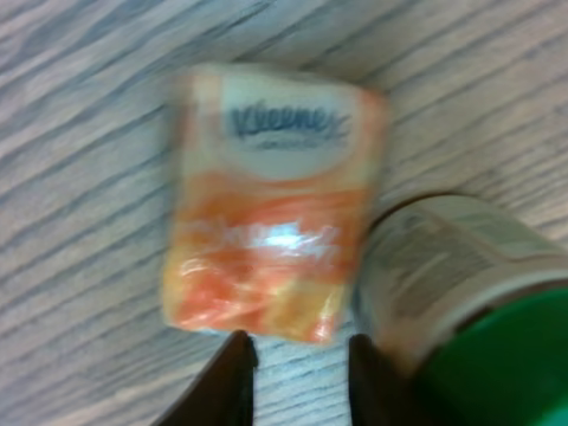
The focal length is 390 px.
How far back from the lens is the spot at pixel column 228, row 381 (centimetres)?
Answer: 6.8 cm
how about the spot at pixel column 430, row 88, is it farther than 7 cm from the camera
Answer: Yes
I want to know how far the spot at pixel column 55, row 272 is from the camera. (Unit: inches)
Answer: 5.3 in
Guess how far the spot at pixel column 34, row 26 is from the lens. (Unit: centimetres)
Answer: 10.9 cm
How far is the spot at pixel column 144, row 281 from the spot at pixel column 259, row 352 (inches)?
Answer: 2.0 in
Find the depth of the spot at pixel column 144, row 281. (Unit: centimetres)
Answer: 13.7 cm
